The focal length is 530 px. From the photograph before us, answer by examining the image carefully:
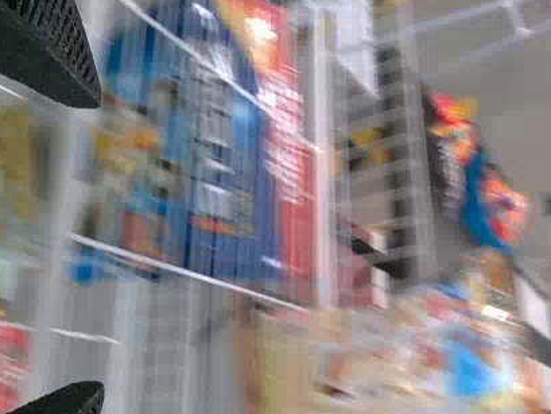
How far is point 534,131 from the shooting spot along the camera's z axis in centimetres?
181.0

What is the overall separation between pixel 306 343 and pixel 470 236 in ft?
4.487

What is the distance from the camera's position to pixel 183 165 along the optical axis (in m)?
0.458

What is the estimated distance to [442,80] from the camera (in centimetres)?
185.1

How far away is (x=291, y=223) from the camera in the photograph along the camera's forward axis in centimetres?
48.6

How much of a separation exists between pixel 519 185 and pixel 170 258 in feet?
6.549

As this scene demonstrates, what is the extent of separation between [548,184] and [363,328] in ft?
6.772

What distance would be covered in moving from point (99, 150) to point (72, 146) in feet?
0.651

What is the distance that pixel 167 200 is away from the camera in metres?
0.453

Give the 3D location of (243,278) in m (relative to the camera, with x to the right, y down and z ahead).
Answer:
(-0.027, 0.061, 0.452)

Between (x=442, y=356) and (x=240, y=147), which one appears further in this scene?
(x=240, y=147)

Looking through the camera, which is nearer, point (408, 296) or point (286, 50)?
point (408, 296)

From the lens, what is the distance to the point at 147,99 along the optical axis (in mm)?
487

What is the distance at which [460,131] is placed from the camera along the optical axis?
150.2 cm

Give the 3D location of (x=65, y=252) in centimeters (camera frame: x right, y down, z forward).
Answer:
(-10.4, 2.3, 27.1)

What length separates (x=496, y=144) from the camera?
6.191ft

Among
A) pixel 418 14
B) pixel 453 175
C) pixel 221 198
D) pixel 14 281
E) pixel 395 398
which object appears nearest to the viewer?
pixel 395 398
